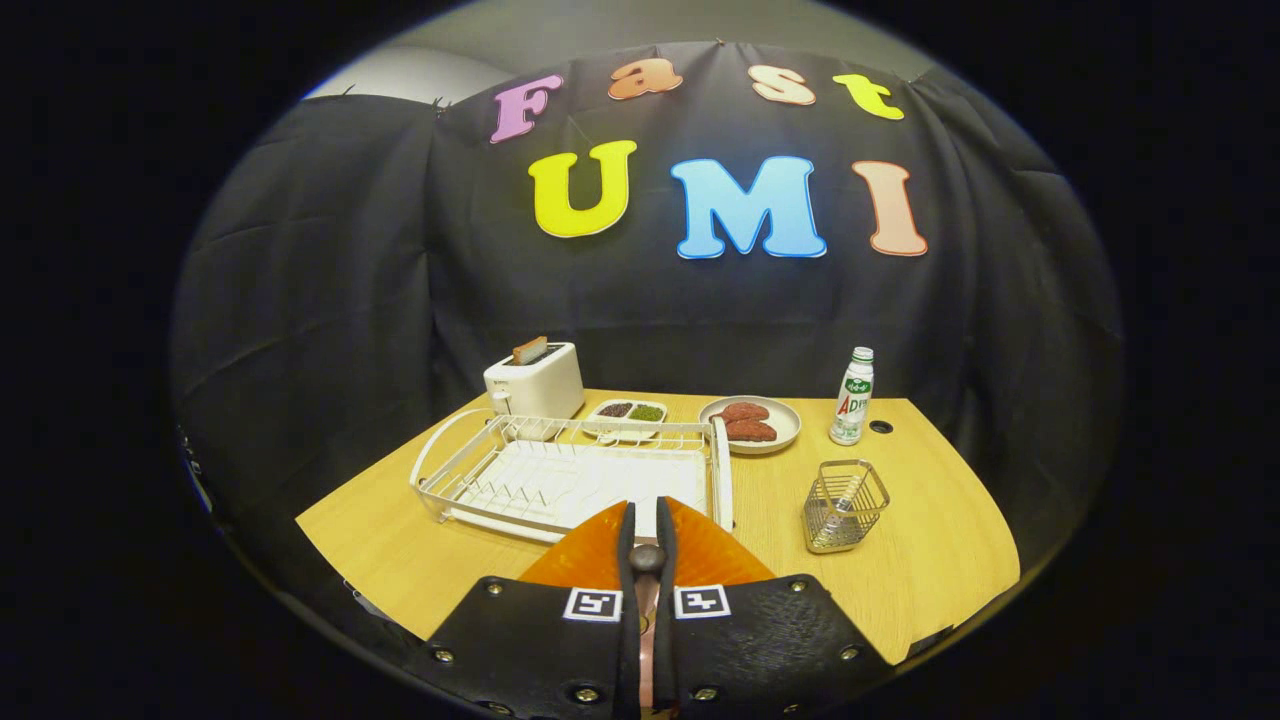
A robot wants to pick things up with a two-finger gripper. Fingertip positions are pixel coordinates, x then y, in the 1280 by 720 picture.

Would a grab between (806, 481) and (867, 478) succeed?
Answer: Yes

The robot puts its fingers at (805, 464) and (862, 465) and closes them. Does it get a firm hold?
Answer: No

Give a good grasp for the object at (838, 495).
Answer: [[808, 481], [869, 480]]

